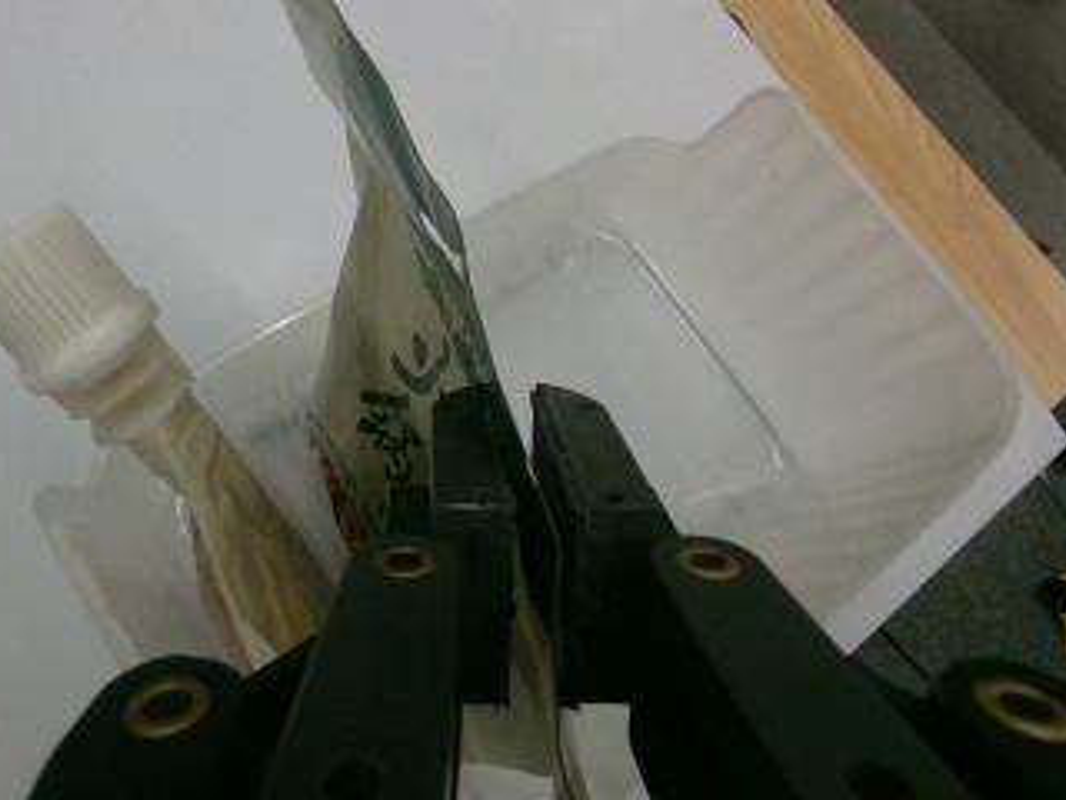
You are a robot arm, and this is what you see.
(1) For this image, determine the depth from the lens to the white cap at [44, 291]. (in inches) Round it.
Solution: 3 in
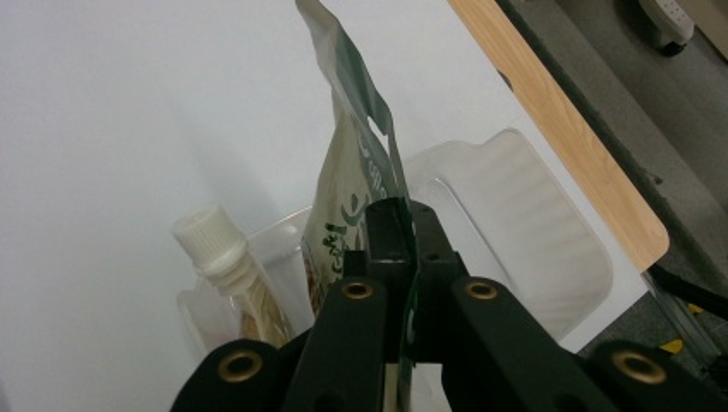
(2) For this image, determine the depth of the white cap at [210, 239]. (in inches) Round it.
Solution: 4 in
